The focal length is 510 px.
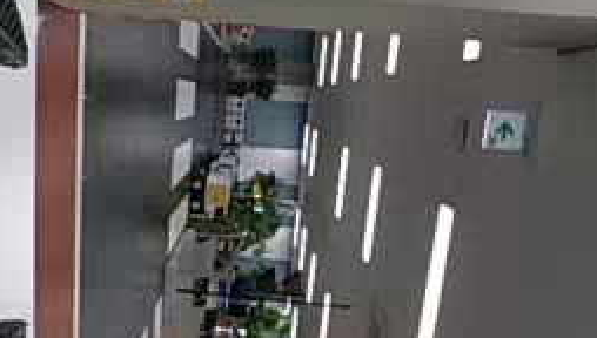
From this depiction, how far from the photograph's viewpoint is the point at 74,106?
2.912 meters

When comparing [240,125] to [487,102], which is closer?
[487,102]

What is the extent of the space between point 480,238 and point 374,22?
1.977 meters

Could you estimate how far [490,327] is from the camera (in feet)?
11.640

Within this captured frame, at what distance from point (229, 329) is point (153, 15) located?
8.715 metres

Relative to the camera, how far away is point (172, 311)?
7435 mm

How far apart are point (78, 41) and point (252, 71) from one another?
32.317 ft

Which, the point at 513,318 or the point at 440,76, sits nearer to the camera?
the point at 513,318

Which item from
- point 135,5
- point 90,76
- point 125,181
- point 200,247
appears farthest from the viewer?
point 200,247

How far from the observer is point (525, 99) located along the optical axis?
341.8 cm

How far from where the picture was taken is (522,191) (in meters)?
3.325

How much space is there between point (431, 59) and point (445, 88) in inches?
23.06

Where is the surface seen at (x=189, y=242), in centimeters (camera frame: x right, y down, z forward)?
(-194.8, 131.4, 881.6)

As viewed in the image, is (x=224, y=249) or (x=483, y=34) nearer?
(x=483, y=34)

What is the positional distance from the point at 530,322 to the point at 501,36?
163.6 cm

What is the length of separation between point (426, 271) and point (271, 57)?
8717 mm

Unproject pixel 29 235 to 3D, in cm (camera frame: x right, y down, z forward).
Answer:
(-32.4, 8.0, 57.1)

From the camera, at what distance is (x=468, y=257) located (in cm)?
401.3

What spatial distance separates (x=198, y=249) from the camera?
31.646 feet

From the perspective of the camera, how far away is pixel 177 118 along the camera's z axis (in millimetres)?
7032

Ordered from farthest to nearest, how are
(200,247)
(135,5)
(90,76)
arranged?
1. (200,247)
2. (90,76)
3. (135,5)

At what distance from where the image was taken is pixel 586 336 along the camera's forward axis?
2612 millimetres

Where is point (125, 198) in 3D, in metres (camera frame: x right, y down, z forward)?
(-1.548, 0.262, 4.391)
